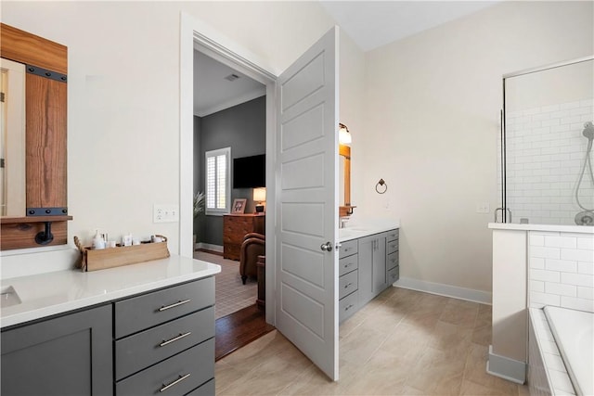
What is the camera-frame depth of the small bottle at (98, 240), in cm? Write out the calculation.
Edges: (98, 230), (98, 249)
Real size across the line of sight: about 9.2 cm
Size in pixels = 249 - 230 = 19 px
Focal length: about 270 px
Depth = focal length * real size / size in pixels = 270 * 9.2 / 19 = 130.7 cm
